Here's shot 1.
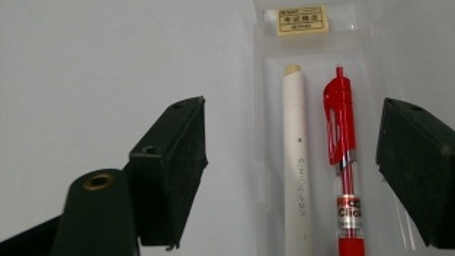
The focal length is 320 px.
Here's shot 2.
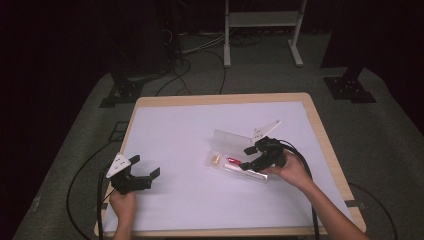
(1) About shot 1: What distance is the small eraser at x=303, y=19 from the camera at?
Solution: ~8.1 inches
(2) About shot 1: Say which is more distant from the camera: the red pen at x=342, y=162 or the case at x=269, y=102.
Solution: The case
